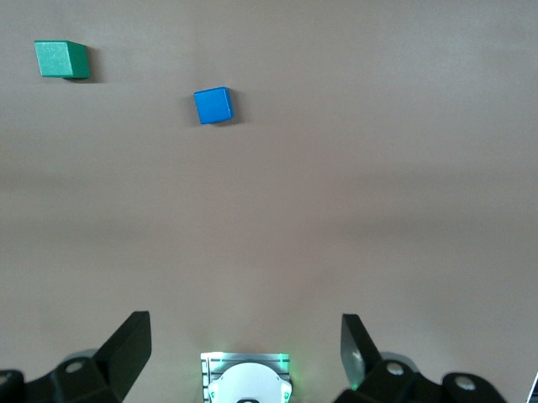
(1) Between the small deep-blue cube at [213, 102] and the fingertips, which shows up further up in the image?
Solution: In the image, the small deep-blue cube at [213, 102] appears further up.
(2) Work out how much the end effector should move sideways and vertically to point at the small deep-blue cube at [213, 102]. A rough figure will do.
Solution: The move is 74 mm left and 174 mm up.
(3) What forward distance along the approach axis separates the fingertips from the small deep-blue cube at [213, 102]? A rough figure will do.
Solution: Approximately 361 mm.
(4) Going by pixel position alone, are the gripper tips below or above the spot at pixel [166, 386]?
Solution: In the picture, the gripper tips are above the spot at pixel [166, 386].
